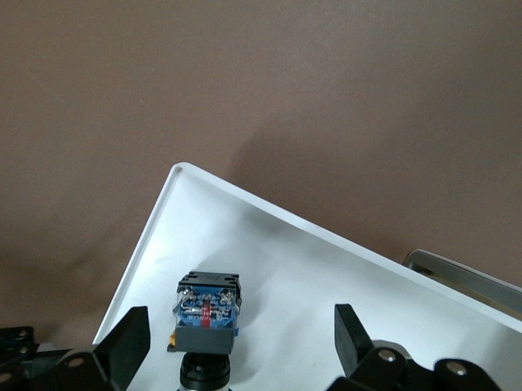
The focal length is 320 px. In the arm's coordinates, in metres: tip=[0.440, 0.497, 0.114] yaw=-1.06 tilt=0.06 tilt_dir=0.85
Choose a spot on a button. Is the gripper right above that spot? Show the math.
Button: pixel (208, 313)
Where the gripper would land: (248, 280)
Error right in the image ≈ -0.020 m
Error up in the image ≈ -0.006 m
Image right, in the arm's axes = (cos(yaw), sin(yaw)) = (cos(-1.06), sin(-1.06)) = (0.489, -0.872)
Image up, in the arm's axes = (-sin(yaw), cos(yaw)) = (0.872, 0.489)
Move = error right × image right + error up × image up = -0.020 × (0.489, -0.872) + (-0.006) × (0.872, 0.489) = (-0.015, 0.015) m
New position = tip + move = (0.440, 0.497) + (-0.015, 0.015) = (0.425, 0.512) m
Length of the move = √((-0.015)² + 0.015²) = 0.021 m
Lined up (within 0.02 m)? 0.021 ≥ 0.02, so no
